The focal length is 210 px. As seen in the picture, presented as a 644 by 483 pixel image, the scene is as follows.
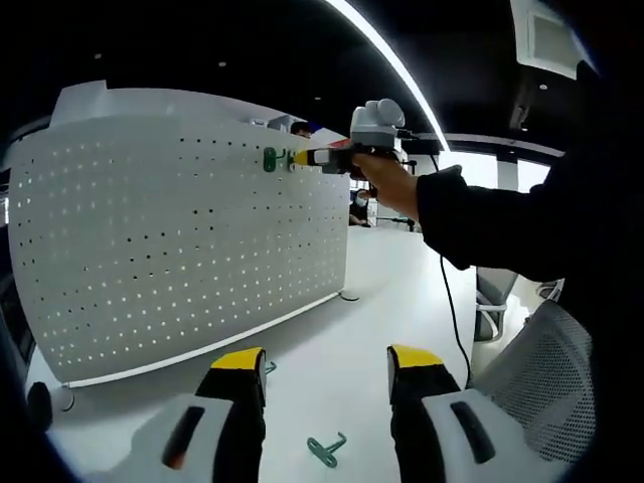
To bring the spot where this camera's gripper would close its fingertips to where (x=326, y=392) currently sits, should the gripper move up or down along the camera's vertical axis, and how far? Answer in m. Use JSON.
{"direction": "down", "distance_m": 0.145}

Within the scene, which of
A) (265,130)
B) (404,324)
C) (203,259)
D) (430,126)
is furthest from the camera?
(430,126)

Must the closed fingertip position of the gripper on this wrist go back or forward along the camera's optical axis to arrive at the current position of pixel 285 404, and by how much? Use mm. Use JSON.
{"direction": "forward", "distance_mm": 94}

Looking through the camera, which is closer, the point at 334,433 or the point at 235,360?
the point at 235,360

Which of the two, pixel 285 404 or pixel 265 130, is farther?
pixel 265 130

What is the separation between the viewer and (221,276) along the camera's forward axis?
1.005 feet

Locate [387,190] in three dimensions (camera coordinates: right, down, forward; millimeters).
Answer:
(87, -81, 276)

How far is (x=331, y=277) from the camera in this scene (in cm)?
52.9

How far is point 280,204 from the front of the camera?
0.369 metres

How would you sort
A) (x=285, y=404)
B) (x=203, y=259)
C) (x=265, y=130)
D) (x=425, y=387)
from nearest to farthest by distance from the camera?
(x=425, y=387) < (x=285, y=404) < (x=203, y=259) < (x=265, y=130)

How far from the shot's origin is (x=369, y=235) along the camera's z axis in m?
1.566

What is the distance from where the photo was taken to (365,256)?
0.972 meters

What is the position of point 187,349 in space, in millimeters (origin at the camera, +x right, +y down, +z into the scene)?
(-223, 163, 267)

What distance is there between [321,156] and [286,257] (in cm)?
19.8

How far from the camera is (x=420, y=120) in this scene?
354.2 centimetres

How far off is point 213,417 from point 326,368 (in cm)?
28.1

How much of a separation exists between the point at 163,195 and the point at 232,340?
0.267 metres

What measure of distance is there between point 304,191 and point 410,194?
0.215 meters

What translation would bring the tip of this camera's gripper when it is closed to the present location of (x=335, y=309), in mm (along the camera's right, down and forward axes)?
(28, 90, 361)

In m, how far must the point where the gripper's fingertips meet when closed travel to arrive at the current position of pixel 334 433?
0.170

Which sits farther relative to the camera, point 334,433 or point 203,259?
point 203,259

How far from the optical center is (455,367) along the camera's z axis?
26.7 cm

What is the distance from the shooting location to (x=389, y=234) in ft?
5.420

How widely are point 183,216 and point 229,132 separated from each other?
143 millimetres

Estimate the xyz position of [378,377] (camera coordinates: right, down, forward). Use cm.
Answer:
(8.1, 19.2, 27.1)

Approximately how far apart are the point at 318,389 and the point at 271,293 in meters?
0.203

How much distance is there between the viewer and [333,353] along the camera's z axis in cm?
32.9
